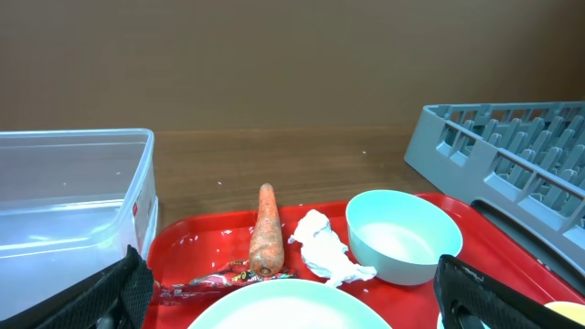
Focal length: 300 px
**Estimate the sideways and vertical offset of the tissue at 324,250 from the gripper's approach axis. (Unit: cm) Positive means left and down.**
(-3.1, 13.5)

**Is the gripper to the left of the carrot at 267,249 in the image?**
no

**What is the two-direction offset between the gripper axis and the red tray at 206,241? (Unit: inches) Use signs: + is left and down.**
(3.8, 5.9)

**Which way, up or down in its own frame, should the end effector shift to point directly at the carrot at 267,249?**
down

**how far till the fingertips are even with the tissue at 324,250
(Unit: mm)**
159

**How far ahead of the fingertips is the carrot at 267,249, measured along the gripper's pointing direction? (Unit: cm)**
14.9

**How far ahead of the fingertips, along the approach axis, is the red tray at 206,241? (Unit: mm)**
189

